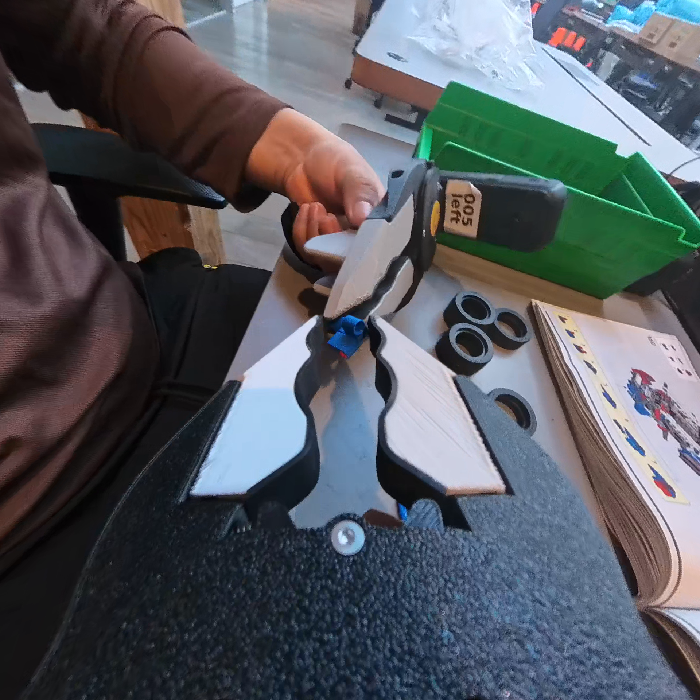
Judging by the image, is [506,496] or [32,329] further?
[32,329]

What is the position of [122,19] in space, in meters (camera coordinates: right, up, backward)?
(-0.179, 0.261, -0.231)

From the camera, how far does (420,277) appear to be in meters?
0.244

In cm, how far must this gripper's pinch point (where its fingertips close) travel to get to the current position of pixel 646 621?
26.3

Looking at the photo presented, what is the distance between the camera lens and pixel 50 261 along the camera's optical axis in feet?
0.651

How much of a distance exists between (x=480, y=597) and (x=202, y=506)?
0.173ft

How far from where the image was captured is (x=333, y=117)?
2134 mm

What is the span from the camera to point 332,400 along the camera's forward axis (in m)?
0.218

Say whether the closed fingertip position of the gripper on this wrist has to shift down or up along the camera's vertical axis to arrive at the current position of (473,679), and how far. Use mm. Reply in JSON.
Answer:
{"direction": "down", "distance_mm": 56}

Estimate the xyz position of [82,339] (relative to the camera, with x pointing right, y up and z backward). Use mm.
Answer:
(-188, 8, -206)

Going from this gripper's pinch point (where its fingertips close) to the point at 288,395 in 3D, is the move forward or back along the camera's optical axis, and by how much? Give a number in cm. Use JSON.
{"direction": "back", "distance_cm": 6.5}

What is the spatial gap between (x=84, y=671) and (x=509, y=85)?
80.6 centimetres

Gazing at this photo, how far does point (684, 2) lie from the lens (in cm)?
208.3

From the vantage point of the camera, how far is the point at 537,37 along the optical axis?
214.3 centimetres

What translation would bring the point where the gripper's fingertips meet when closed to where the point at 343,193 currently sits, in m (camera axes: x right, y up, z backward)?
(-0.004, 0.099, -0.059)

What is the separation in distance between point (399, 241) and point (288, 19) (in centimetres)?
487.7

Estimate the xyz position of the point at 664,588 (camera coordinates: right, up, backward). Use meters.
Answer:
(0.187, -0.142, -0.174)

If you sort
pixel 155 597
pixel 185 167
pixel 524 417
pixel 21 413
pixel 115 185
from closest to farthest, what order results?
pixel 155 597 < pixel 21 413 < pixel 524 417 < pixel 185 167 < pixel 115 185

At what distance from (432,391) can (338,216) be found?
193mm

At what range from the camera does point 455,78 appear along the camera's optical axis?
496mm

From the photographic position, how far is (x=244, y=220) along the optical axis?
129.9cm

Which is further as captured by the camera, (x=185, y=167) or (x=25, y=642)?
(x=185, y=167)

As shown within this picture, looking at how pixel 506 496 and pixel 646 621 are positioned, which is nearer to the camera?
pixel 506 496

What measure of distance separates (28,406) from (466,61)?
0.778m

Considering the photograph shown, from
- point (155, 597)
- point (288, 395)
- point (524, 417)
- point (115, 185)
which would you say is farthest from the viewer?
point (115, 185)

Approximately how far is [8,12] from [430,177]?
1.068 ft

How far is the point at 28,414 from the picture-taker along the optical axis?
172mm
